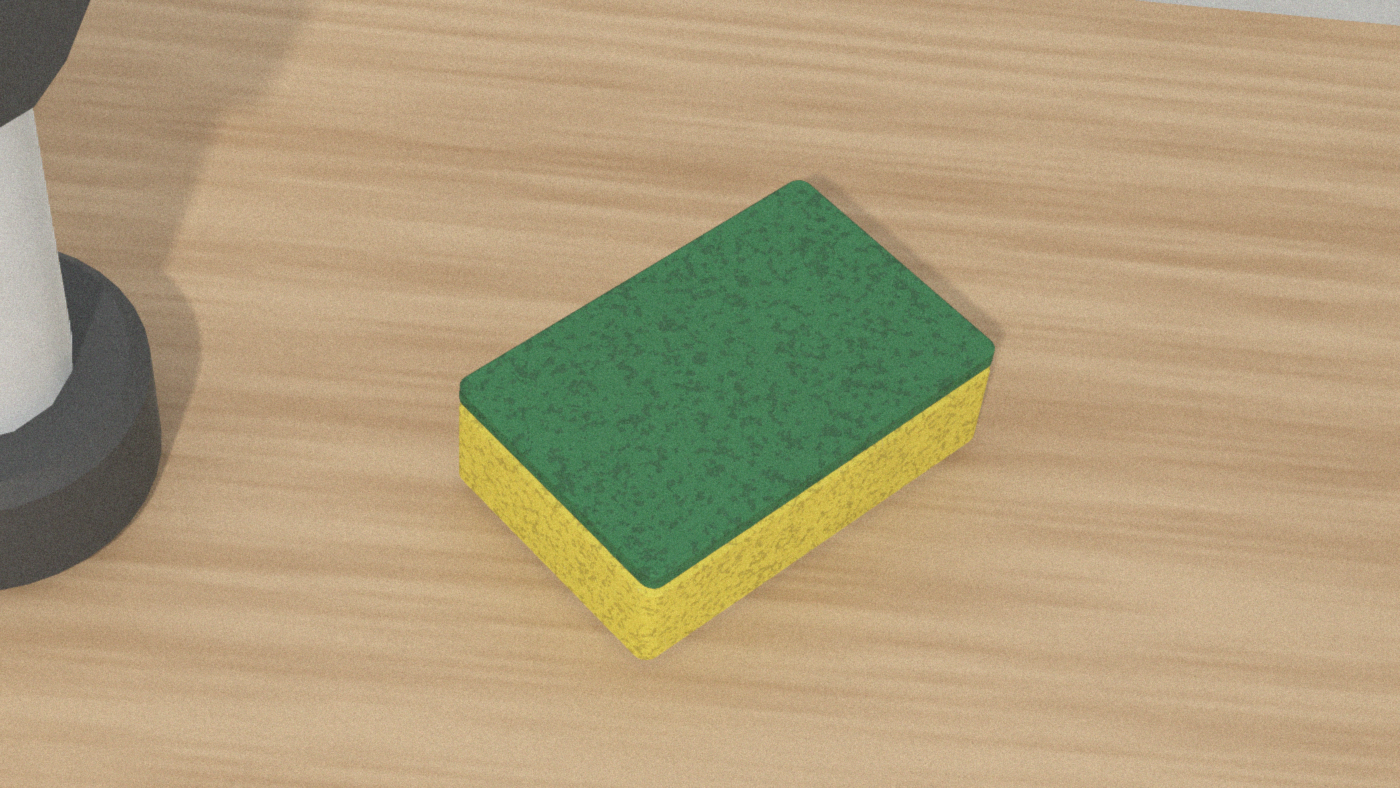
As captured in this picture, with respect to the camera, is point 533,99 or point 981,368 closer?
point 981,368

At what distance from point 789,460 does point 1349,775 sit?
13.5 centimetres

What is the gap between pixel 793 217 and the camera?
0.60 m

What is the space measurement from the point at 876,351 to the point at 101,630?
175mm

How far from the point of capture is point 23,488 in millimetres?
536

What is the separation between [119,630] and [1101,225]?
25.6cm

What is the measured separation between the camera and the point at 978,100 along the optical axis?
0.67 metres

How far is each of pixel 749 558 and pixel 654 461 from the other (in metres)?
0.03

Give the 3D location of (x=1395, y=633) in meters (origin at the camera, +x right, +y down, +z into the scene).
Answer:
(0.152, 0.052, 0.579)

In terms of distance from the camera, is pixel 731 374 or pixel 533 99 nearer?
pixel 731 374

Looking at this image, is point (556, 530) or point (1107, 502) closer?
point (556, 530)

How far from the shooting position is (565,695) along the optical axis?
554 millimetres

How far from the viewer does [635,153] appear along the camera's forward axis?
0.65 m

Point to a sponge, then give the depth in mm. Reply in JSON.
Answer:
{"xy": [720, 414], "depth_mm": 561}

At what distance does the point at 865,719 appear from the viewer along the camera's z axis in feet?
1.82

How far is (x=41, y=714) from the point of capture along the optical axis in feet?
1.78

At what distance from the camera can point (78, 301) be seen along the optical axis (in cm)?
56.6

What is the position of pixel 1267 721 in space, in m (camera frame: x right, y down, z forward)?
(0.120, 0.069, 0.562)
